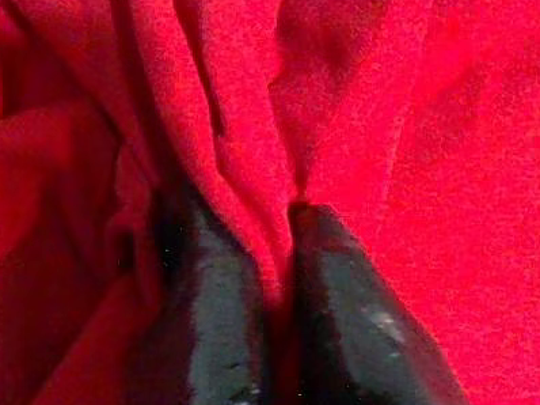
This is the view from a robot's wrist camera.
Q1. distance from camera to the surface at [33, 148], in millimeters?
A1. 95 millimeters

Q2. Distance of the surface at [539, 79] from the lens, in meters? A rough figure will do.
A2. 0.11 meters

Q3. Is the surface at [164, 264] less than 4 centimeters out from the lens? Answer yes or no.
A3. no

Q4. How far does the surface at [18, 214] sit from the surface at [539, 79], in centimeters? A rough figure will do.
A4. 10 centimeters

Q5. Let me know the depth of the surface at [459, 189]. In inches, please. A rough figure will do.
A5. 4 inches

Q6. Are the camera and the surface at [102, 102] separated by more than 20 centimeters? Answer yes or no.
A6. no

